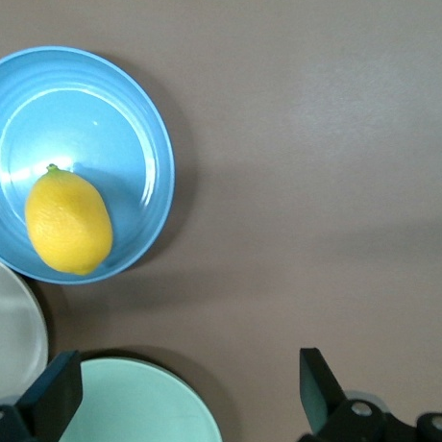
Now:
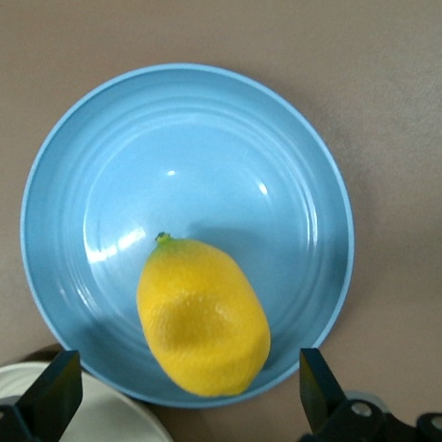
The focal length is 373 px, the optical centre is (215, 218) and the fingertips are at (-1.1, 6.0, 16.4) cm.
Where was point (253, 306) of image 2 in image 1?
[101, 219]
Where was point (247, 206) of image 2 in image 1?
[115, 157]
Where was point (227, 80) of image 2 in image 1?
[112, 69]
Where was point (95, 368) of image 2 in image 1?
out of view
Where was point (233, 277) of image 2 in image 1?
[89, 199]
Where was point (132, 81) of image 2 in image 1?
[46, 53]
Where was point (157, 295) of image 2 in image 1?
[37, 202]
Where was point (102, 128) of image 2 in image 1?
[22, 79]
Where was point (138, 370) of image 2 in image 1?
[23, 254]
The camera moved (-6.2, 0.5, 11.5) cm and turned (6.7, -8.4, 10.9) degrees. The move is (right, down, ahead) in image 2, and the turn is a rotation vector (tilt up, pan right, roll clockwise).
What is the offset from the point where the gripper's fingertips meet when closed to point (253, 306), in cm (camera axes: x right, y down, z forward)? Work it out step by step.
Match in image 1: (101, 219)
Lens distortion: small
Without the rotation = (101, 219) rotated by (-6.7, 8.4, -10.9) degrees = (164, 278)
Disparity in x = 164 - 253 = -89 px
Pixels from centre = 164 - 215 = -51 px
Depth = (focal length × move right - pixels from centre × move ahead) / disparity = (373 × (-6.2) - (-51) × 11.5) / (-89) = (-2312.6 - (-586.5)) / (-89) = -1726.1 / (-89) = 19.4 cm
Right of the camera = (x - centre x) × depth / focal length = (253 - 215) × 19.4 / 373 = 2.0 cm
Down from the camera = (y - centre y) × depth / focal length = (306 - 218) × 19.4 / 373 = 4.6 cm
Offset = (right, down, depth) - fingertips = (2.0, 4.6, 19.4) - (-1.1, 6.0, 16.4) = (3.1, -1.4, 3.0) cm
Would the fingertips close on that exact spot? no
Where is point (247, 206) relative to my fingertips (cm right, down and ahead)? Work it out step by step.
Match in image 1: (115, 157)
Lens distortion: small
Without the rotation = (115, 157) rotated by (-6.7, 8.4, -10.9) degrees = (167, 216)
Disparity in x = 167 - 247 = -80 px
Pixels from centre = 167 - 215 = -48 px
Depth = (focal length × move right - pixels from centre × move ahead) / disparity = (373 × (-6.2) - (-48) × 11.5) / (-80) = (-2312.6 - (-552)) / (-80) = -1760.6 / (-80) = 22.0 cm
Right of the camera = (x - centre x) × depth / focal length = (247 - 215) × 22.0 / 373 = 1.9 cm
Down from the camera = (y - centre y) × depth / focal length = (206 - 218) × 22.0 / 373 = -0.7 cm
Offset = (right, down, depth) - fingertips = (1.9, -0.7, 22.0) - (-1.1, 6.0, 16.4) = (3.0, -6.7, 5.6) cm
Would the fingertips close on that exact spot? no
